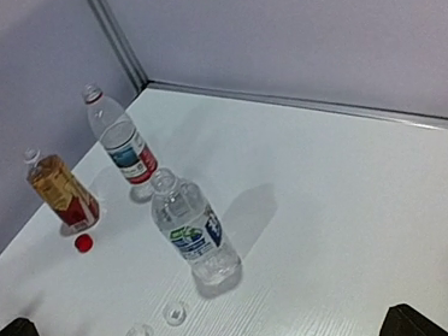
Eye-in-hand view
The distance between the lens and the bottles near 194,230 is 48.5 cm.
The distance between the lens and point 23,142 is 82.0 cm.
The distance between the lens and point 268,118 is 77.7 cm.
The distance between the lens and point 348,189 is 60.8 cm.
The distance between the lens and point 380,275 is 49.9 cm.
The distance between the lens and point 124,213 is 72.4 cm.
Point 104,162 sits 84.7 cm from the camera.
